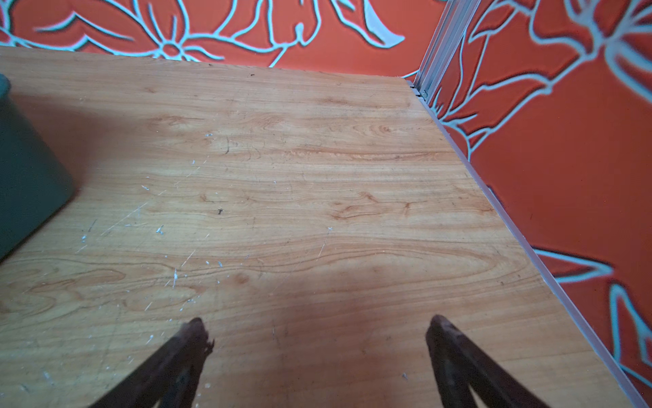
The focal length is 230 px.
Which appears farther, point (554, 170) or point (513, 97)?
point (513, 97)

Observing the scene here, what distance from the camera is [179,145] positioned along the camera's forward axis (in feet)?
0.811

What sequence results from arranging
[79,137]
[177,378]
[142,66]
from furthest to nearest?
1. [142,66]
2. [79,137]
3. [177,378]

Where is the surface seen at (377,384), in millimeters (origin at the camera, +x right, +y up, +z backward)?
(36, -109, -143)

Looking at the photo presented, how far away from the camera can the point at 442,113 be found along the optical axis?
42.9 cm

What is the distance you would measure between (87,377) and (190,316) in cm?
5.5

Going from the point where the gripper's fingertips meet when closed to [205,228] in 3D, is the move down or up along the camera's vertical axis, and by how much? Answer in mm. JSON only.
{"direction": "up", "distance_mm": 26}

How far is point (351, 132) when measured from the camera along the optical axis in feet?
0.991

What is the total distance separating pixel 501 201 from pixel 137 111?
48.6cm

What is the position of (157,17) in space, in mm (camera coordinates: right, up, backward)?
(-243, 253, -343)

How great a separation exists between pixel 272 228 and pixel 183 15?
0.357 meters

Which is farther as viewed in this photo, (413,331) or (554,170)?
(554,170)

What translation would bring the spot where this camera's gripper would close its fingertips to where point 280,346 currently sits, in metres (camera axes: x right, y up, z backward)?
(-0.024, -0.040, -0.054)

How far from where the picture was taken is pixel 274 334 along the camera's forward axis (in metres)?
0.152

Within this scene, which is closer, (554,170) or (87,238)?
(87,238)

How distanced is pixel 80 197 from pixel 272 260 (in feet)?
0.570

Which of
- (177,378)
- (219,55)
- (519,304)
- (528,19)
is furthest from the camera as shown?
(219,55)

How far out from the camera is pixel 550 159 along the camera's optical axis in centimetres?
26.3

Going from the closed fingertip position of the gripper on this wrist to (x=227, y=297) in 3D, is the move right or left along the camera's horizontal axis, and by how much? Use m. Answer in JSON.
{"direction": "left", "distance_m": 0.064}

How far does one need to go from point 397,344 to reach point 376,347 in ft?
0.051

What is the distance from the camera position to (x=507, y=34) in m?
0.308

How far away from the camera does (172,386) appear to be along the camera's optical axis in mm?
74

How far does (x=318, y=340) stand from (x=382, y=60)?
0.443 metres

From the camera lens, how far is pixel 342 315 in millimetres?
165

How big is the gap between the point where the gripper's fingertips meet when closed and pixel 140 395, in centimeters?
5.7

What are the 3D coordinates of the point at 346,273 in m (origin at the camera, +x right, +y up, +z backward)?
(0.023, -0.057, -0.185)

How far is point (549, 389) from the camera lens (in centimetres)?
15.3
